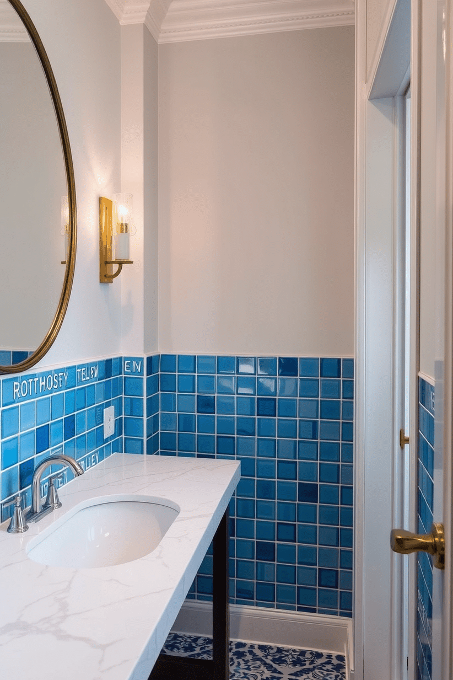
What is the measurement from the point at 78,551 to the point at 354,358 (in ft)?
3.86

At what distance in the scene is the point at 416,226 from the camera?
3.75 feet

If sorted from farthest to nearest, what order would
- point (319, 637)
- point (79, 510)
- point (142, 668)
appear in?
point (319, 637) → point (79, 510) → point (142, 668)

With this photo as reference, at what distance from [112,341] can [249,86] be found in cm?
125

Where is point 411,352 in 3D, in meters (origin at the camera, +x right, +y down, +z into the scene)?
(0.38, 0.03, 1.19)

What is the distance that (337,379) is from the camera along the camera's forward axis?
2.43 meters

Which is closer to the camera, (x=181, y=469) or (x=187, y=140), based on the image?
(x=181, y=469)

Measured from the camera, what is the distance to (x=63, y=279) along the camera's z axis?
1885 millimetres

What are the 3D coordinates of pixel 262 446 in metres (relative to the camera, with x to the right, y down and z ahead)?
(0.15, 0.47, 2.51)

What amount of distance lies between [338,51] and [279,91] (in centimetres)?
28

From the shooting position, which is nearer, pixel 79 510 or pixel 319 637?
pixel 79 510

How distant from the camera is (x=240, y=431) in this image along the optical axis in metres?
2.52

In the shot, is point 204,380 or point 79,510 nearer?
point 79,510

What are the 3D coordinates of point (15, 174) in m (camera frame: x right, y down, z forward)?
(-0.60, -0.47, 1.61)

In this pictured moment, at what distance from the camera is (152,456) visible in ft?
7.18

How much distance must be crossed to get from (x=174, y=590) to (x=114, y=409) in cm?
124

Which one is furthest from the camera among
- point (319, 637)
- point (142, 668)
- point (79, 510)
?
point (319, 637)

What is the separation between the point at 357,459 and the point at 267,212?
111 cm

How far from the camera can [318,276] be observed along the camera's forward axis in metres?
2.45

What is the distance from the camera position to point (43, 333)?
1.74 metres

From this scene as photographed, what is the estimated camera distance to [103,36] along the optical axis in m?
2.22

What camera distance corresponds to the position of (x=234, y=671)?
224 centimetres

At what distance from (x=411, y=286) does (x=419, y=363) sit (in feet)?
0.53
